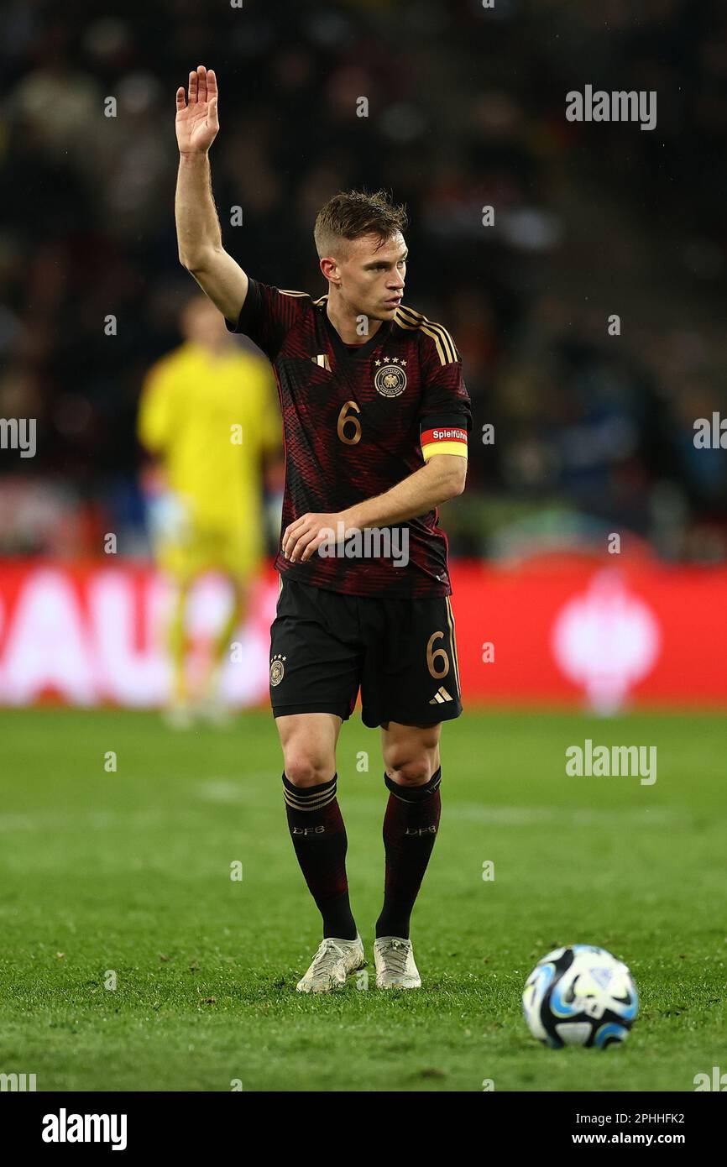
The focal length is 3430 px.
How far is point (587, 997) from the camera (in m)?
7.85
